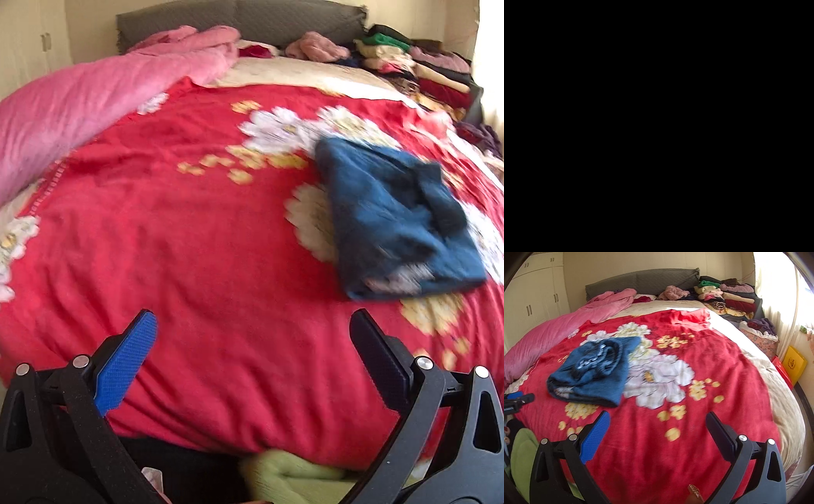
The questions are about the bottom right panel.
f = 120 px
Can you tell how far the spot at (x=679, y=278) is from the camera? 141.0 cm
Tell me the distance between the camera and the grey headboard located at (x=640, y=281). 149.2 cm
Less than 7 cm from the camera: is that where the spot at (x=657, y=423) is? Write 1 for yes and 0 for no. 0
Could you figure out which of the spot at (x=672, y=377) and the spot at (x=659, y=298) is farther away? the spot at (x=659, y=298)
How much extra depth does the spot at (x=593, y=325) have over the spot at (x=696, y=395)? 41.7 cm
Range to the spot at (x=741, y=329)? 108.4 cm
